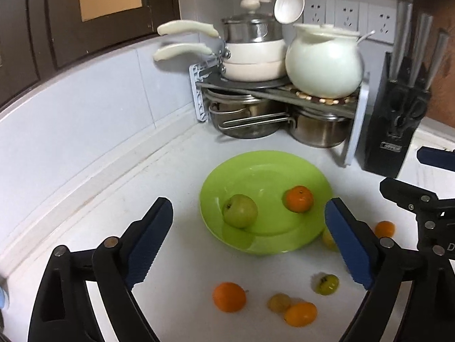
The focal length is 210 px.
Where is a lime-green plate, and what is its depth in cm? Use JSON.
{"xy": [263, 176], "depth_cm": 38.9}
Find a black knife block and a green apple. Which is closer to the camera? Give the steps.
Black knife block: at (386, 146), depth ≈ 33.8 cm
Green apple: at (240, 211), depth ≈ 27.7 cm
Comparison: 27.7 < 33.8
Closer to the camera: green apple
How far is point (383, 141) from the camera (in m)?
0.339
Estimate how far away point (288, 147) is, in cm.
47.1
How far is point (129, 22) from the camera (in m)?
0.373
